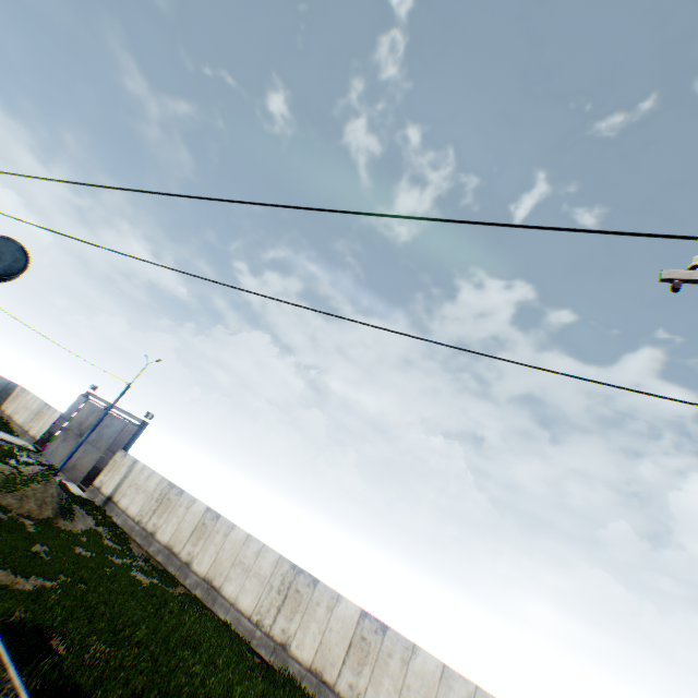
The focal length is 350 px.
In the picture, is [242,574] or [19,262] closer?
[19,262]

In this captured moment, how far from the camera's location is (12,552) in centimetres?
1245

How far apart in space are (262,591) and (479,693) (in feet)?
33.0

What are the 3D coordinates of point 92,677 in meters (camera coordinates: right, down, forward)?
(-6.46, 8.27, 8.78)

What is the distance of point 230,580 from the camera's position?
59.0 ft

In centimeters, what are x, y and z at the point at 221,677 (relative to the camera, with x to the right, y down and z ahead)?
(-431, 1116, 1184)

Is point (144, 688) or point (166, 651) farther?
point (166, 651)

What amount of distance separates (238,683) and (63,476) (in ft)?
79.9

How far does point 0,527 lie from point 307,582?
12.7m

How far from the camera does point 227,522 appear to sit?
65.6 feet

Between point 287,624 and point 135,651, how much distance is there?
22.0ft

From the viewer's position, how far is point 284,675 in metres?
14.1

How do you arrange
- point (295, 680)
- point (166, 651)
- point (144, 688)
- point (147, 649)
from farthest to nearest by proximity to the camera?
point (295, 680) > point (166, 651) > point (147, 649) > point (144, 688)

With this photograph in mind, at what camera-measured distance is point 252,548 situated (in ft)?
61.0

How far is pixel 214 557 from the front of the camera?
19.0 meters

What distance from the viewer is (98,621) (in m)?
11.2

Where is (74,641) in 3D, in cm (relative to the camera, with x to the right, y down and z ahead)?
(-793, 847, 1009)

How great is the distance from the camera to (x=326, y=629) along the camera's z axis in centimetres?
1524

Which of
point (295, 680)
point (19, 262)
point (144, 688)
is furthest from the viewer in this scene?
point (295, 680)

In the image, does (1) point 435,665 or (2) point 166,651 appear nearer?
(2) point 166,651

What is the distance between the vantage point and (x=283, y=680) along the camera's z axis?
553 inches

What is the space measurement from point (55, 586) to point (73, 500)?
1058 centimetres

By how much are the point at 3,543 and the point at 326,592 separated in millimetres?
12658
